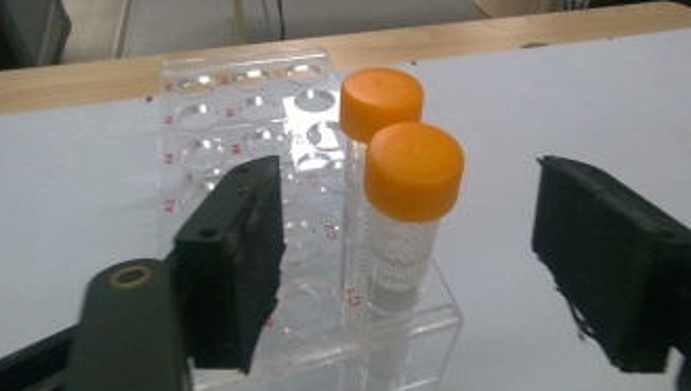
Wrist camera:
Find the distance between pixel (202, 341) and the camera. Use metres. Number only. 0.076
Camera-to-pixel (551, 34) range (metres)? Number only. 0.457
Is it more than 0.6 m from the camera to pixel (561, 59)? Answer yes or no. no
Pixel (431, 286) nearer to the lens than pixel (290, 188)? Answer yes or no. yes
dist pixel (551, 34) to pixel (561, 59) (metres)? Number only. 0.098
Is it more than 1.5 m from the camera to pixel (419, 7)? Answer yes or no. yes
